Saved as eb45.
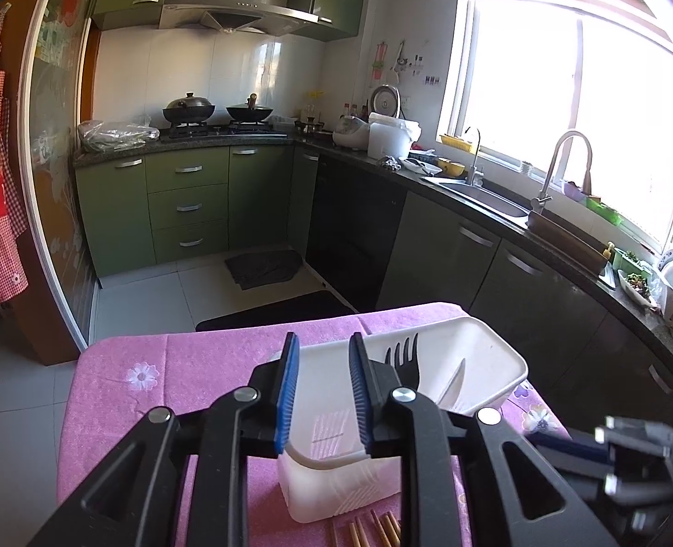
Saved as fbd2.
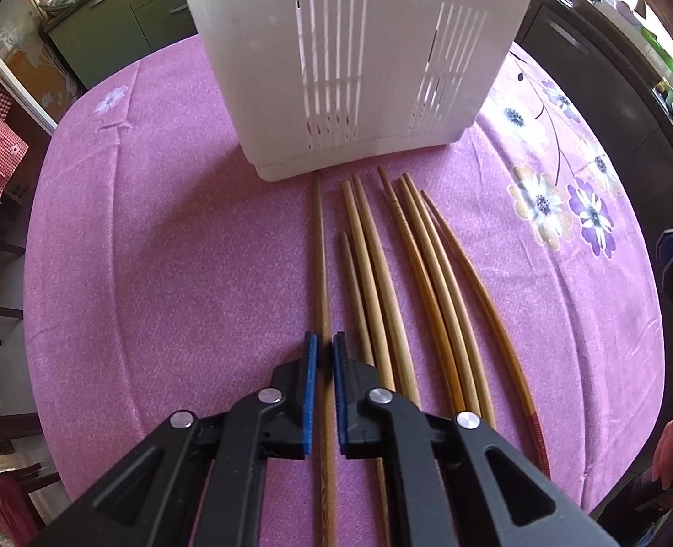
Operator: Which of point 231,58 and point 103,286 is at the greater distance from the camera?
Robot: Point 103,286
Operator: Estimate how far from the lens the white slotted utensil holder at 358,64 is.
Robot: 80 mm
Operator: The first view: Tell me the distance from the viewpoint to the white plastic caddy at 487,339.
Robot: 165 mm
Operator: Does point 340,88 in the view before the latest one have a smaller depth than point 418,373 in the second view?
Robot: No
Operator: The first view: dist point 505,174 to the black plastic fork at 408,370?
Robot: 1362 mm
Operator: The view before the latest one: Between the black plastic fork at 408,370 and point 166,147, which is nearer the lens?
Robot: The black plastic fork at 408,370
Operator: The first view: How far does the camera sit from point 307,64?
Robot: 1774 mm
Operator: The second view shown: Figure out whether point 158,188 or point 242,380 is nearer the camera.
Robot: Point 242,380
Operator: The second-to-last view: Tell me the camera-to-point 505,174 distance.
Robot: 1136 mm
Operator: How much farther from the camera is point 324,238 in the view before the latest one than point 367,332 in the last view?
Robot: 1389 mm
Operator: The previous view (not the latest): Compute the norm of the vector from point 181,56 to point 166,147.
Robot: 808 mm
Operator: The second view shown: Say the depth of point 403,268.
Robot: 139 mm
